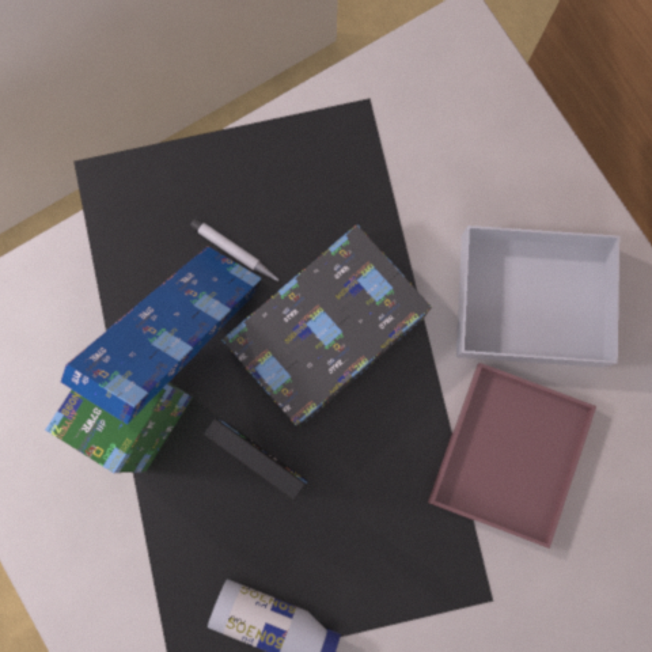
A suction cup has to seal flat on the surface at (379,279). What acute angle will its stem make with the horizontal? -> 90 degrees.
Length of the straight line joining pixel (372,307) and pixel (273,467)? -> 18 centimeters.
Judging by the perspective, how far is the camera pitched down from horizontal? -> 81 degrees.
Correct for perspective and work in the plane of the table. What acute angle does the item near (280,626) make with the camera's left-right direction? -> 21 degrees.
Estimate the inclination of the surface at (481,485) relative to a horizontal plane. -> 0 degrees.
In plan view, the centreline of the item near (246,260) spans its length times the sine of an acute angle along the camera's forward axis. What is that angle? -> 35 degrees.
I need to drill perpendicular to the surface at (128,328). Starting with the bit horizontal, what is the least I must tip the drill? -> 42 degrees.
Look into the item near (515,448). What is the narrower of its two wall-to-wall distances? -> 11 centimeters.
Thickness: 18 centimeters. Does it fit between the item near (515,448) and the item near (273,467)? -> Nope.
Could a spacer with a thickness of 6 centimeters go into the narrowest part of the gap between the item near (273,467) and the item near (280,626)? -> Yep.
